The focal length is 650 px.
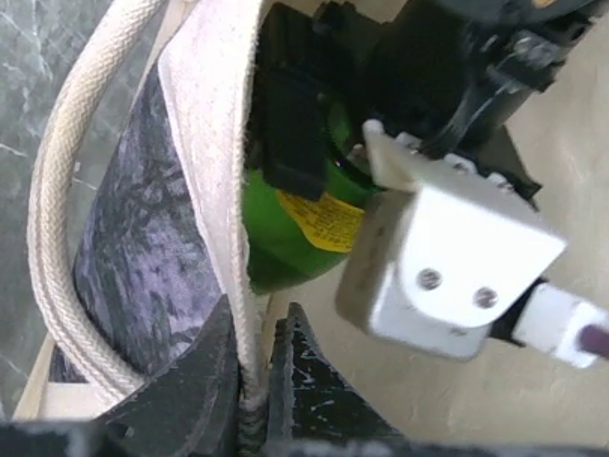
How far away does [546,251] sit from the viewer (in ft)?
0.605

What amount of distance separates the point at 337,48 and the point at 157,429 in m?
0.199

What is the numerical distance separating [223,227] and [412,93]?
4.88 inches

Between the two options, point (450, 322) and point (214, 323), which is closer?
point (214, 323)

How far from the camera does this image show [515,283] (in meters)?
0.184

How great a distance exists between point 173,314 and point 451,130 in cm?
11.5

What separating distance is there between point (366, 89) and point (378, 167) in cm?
5.2

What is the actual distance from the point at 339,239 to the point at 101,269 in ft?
0.413

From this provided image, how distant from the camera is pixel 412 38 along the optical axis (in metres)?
0.225

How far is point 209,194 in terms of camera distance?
0.131m

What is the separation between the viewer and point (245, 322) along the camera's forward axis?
0.382ft

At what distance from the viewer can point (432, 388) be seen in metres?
0.361

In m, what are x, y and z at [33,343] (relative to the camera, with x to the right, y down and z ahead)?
(-0.179, 0.076, 0.425)

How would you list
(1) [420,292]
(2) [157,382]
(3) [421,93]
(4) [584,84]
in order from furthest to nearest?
(4) [584,84], (3) [421,93], (1) [420,292], (2) [157,382]

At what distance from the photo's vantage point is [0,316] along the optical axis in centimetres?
42.6

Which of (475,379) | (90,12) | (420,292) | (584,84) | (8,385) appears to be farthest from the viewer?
(90,12)

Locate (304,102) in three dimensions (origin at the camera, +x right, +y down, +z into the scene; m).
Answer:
(0.000, -0.045, 0.236)

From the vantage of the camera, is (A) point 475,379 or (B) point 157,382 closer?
(B) point 157,382

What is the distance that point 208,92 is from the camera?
13.1cm

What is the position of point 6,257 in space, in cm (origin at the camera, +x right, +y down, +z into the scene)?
(-20.1, 2.0, 43.4)

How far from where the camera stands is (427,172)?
197 mm

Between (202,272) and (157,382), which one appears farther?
(202,272)

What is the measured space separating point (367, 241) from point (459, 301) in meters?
0.033
